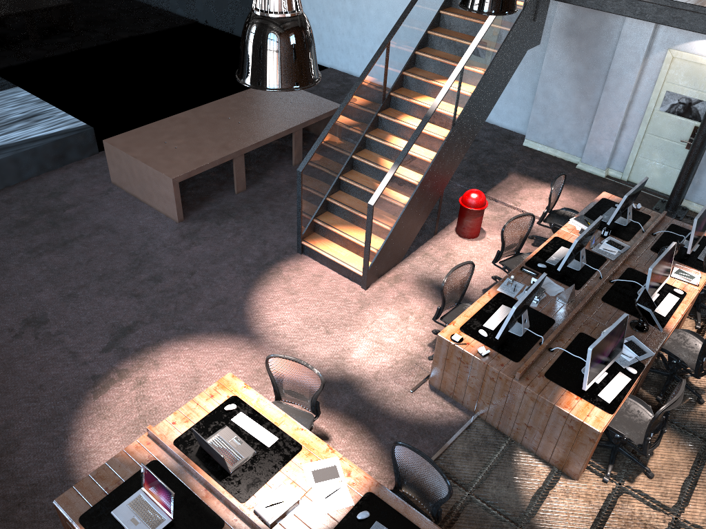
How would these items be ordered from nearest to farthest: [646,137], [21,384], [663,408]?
[663,408]
[21,384]
[646,137]

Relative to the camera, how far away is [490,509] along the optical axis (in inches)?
216

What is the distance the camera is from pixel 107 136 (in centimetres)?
1088

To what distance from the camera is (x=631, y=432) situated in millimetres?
5683

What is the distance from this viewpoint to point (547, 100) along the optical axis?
1084cm

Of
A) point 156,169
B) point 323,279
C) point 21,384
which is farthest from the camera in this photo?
point 156,169

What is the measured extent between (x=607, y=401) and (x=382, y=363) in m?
2.36

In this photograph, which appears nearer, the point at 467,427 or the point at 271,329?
the point at 467,427

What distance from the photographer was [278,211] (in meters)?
9.21

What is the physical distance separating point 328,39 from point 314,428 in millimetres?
10298

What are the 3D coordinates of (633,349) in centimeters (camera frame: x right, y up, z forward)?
(281, -85, 613)

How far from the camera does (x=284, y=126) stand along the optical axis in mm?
9863

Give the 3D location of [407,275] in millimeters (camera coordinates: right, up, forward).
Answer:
(718, -151, 8115)

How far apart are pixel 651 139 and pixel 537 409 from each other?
6314 millimetres

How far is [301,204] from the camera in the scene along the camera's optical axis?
789 cm

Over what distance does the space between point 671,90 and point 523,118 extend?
277cm

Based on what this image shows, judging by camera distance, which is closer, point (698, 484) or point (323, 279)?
point (698, 484)

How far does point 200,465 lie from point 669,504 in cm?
423

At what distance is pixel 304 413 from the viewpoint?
567 cm

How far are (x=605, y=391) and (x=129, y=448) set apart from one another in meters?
4.22

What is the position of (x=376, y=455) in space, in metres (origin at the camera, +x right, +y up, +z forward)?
(0.23, -1.84, 5.87)

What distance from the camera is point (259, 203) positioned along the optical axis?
9.35m

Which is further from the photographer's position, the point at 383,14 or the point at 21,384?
the point at 383,14
